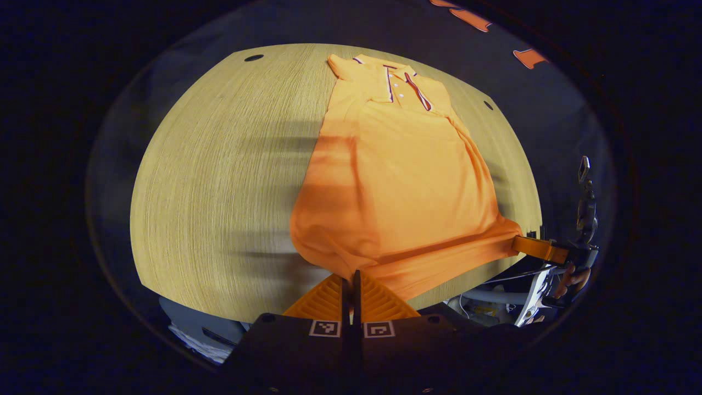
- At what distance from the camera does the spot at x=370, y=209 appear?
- 21.4 centimetres or so.
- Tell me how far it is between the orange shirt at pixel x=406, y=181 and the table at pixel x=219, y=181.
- 25.8 centimetres
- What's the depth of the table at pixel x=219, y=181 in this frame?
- 18.4 centimetres.
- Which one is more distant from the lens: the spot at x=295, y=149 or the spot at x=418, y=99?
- I think the spot at x=418, y=99.
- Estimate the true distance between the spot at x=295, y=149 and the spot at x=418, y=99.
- 30.8 centimetres
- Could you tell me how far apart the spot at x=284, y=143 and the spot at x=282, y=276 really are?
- I'd say 19.4 centimetres.
